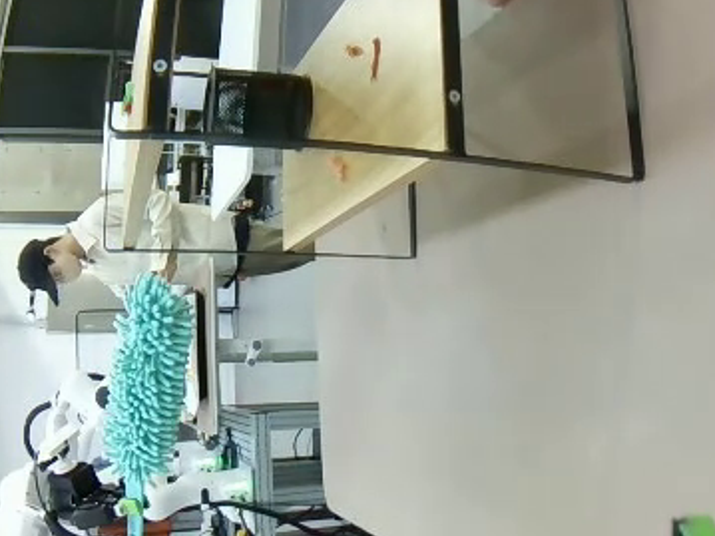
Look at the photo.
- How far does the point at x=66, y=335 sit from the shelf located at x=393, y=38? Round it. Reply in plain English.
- A straight line from the shelf located at x=393, y=38 to the point at x=66, y=335 would be 569 centimeters long.
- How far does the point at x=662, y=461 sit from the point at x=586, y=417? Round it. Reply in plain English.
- A straight line from the point at x=586, y=417 to the point at x=662, y=461 would be 9 centimeters long.
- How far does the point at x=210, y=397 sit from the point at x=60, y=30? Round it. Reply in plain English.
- A straight line from the point at x=60, y=30 to the point at x=210, y=397 would be 463 centimeters long.
